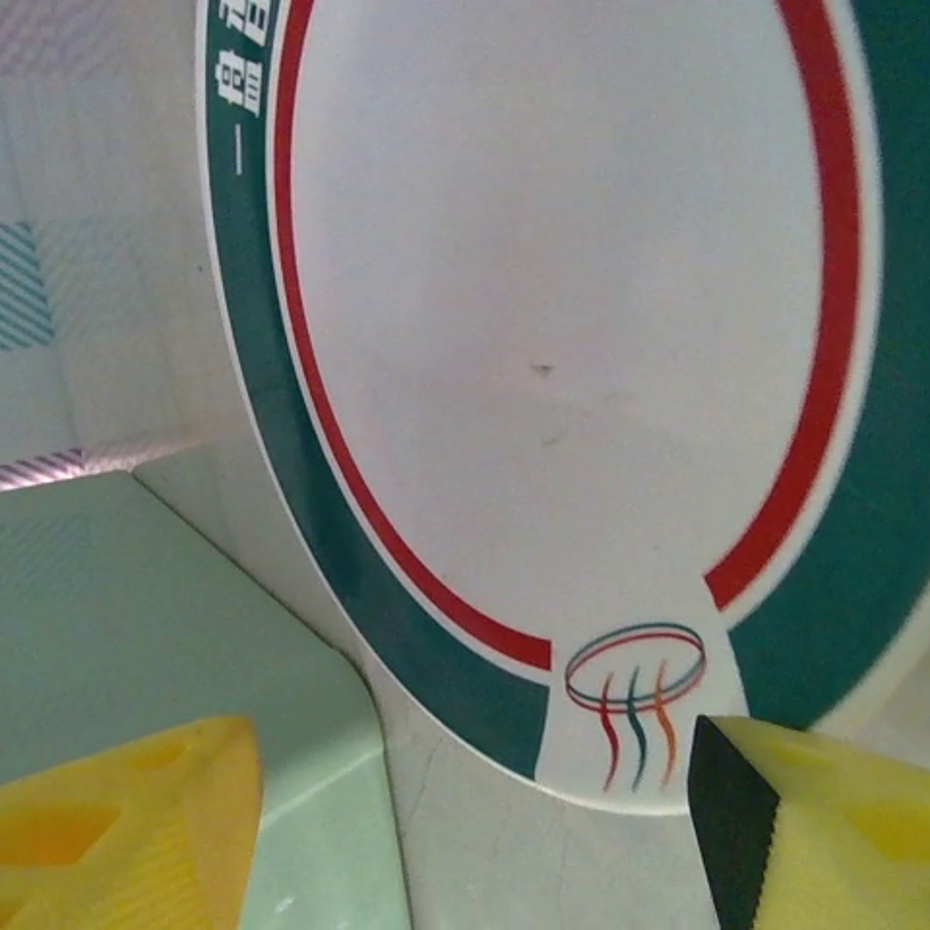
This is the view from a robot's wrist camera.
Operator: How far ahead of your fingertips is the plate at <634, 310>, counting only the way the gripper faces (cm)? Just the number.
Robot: 3.8
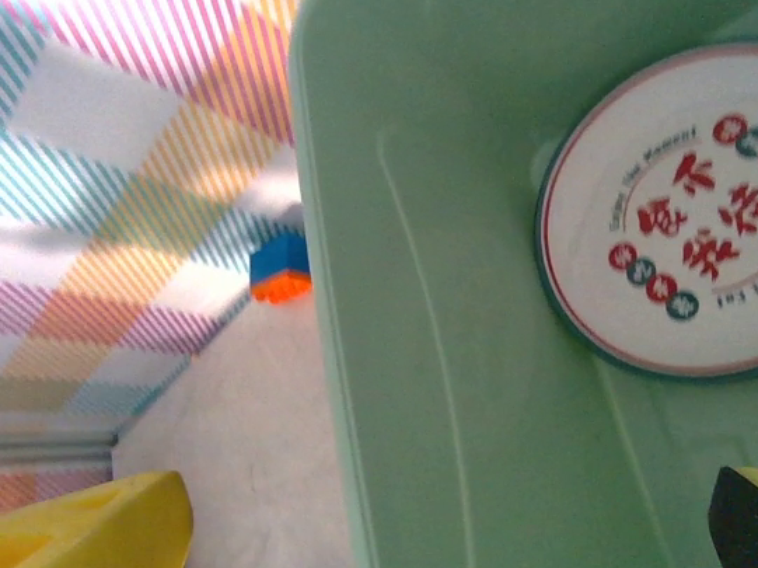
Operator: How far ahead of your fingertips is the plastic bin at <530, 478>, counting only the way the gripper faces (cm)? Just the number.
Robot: 11.6
